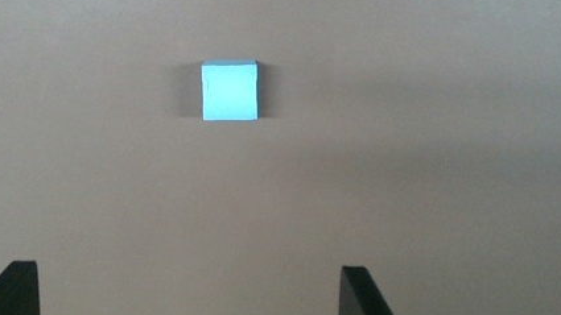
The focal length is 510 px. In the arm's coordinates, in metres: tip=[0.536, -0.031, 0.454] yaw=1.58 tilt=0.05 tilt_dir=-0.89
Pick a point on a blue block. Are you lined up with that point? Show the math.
Blue block: at (231, 99)
Spot straight below the gripper: (227, 114)
Error right in the image ≈ 0.005 m
Error up in the image ≈ 0.017 m
Image right, in the arm's axes = (cos(yaw), sin(yaw)) = (cos(1.58), sin(1.58)) = (-0.009, 1.000)
Image up, in the arm's axes = (-sin(yaw), cos(yaw)) = (-1.000, -0.009)
Move = error right · image right + error up · image up = 0.005 · (-0.009, 1.000) + 0.017 · (-1.000, -0.009) = (-0.017, 0.005) m
New position = tip + move = (0.536, -0.031) + (-0.017, 0.005) = (0.519, -0.026) m
Length of the move = √((-0.017)² + 0.005²) = 0.018 m
Lined up (within 0.02 m)? 0.018 < 0.02, so yes
